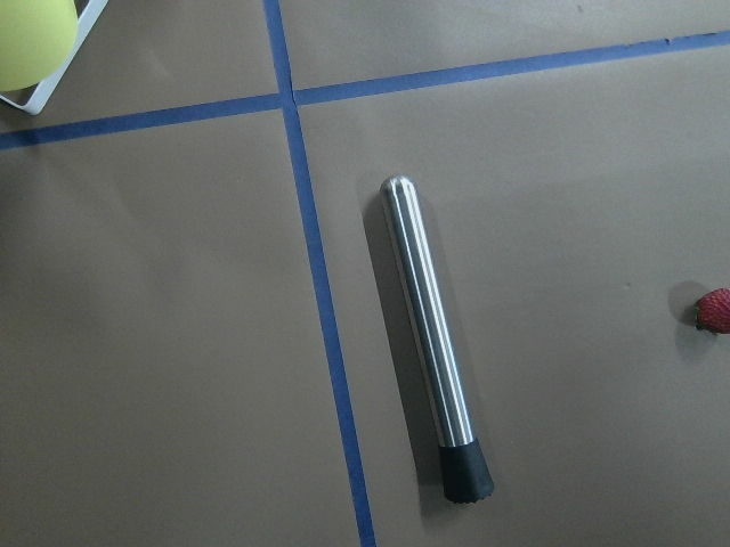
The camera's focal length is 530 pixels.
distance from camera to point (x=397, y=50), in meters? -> That's 0.35 m.
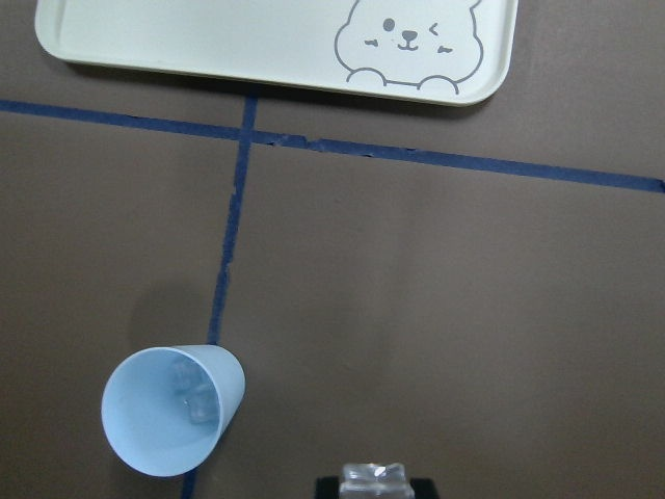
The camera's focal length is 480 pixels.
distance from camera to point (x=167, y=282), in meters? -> That's 0.38 m.
